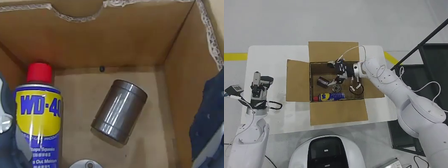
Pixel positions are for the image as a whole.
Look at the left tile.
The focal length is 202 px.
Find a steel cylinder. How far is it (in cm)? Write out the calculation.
Location: (118, 111)
Endpoints: (101, 103), (136, 121)
Span in the image = √((136 − 101)² + (121 − 103)²) = 39 px
Actual span ≈ 4.9 cm
Distance = focal length × actual span / span in the image = 202 × 4.9 / 39 = 25.4 cm
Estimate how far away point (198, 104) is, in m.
0.194
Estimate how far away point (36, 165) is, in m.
0.211
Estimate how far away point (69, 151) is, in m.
0.271
